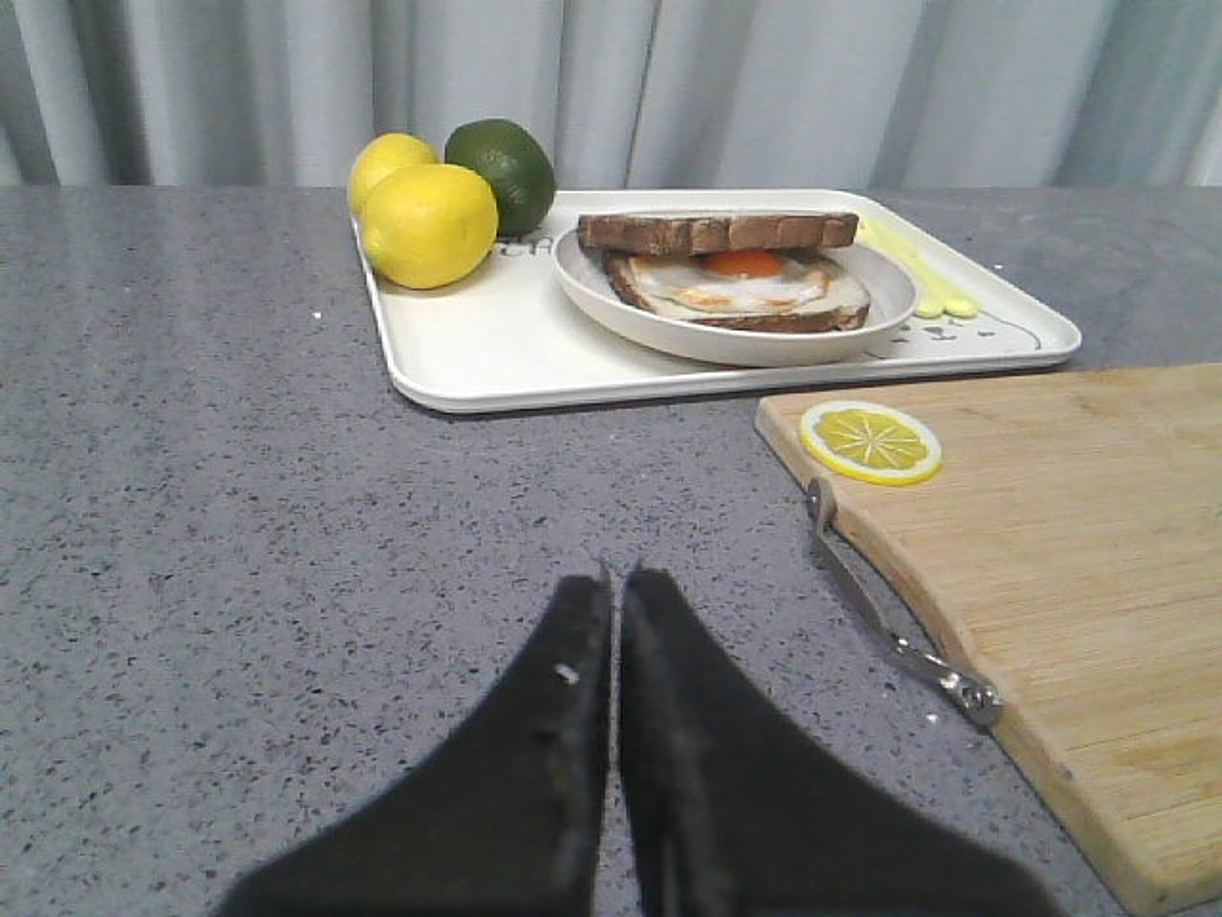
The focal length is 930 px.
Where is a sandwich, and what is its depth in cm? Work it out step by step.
Location: (745, 272)
Opposite edges: (606, 272), (848, 272)
Apparent size = 848 − 606 = 242 px
True size ≈ 14.0 cm
Distance from the camera = focal length × true size / apparent size = 930 × 14.0 / 242 = 53.8 cm
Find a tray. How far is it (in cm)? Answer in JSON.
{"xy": [489, 342], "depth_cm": 46.6}
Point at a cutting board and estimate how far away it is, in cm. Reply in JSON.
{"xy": [1054, 558], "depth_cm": 33.5}
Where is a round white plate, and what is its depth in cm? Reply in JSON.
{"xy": [621, 323], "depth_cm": 44.9}
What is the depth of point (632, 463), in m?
0.392
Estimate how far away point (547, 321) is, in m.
0.495
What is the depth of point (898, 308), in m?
0.500
